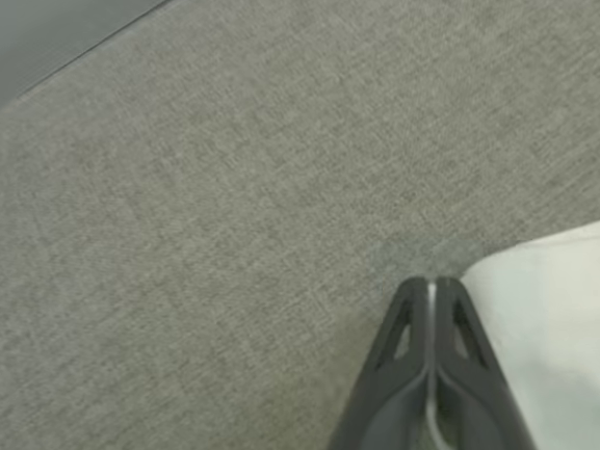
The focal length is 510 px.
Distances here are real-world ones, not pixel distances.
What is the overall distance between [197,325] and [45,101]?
0.275 feet

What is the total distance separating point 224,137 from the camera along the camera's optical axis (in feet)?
0.46

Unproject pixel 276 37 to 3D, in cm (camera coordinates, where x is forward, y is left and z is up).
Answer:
(14.9, 0.6, 5.2)

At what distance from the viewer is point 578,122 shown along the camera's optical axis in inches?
4.63

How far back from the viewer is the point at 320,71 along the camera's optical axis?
14.1cm

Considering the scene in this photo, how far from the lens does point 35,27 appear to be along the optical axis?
1.532ft

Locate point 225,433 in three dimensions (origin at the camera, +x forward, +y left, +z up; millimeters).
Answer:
(113, 16, -46)

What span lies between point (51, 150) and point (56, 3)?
1.185 feet

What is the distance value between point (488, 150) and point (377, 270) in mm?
41

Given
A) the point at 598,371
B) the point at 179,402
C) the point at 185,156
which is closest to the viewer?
the point at 598,371

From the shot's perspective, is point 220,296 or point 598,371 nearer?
point 598,371

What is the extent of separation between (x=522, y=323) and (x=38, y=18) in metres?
0.47

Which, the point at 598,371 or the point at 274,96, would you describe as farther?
the point at 274,96

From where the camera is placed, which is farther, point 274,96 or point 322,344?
point 274,96

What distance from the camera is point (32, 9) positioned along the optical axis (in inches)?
17.82

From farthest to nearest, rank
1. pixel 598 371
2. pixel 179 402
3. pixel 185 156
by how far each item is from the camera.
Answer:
pixel 185 156, pixel 179 402, pixel 598 371

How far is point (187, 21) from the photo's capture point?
160mm

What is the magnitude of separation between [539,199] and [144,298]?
0.317ft

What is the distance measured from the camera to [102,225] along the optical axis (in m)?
0.14

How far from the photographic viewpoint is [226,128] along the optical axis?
0.14 meters

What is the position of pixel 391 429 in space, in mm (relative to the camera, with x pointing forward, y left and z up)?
(69, -13, -29)

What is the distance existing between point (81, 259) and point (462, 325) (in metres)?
0.10

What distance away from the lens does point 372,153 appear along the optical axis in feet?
0.42
